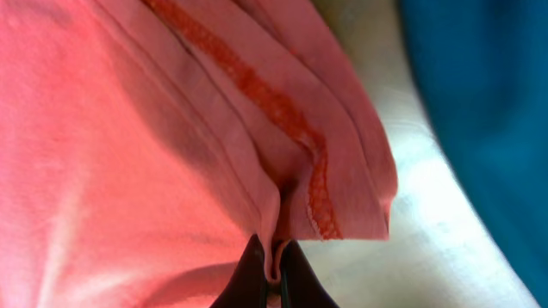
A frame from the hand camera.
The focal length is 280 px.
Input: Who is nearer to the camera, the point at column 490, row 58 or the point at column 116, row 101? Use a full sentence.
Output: Comparing how far the point at column 490, row 58 and the point at column 116, row 101 are from the camera, the nearer is the point at column 490, row 58.
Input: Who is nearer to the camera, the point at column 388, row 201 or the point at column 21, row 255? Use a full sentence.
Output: Comparing how far the point at column 388, row 201 and the point at column 21, row 255 are from the camera, the nearer is the point at column 388, row 201.
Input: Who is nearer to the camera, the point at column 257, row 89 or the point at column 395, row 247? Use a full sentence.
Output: Comparing how far the point at column 257, row 89 and the point at column 395, row 247 are from the camera, the nearer is the point at column 257, row 89.
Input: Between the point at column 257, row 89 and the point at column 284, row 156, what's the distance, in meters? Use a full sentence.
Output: A straight line from the point at column 257, row 89 to the point at column 284, row 156 would be 0.027 meters long.
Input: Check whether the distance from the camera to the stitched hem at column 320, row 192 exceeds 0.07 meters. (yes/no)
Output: Yes.
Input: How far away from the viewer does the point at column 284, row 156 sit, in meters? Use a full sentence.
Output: The camera's distance to the point at column 284, row 156 comes out to 0.109 meters.
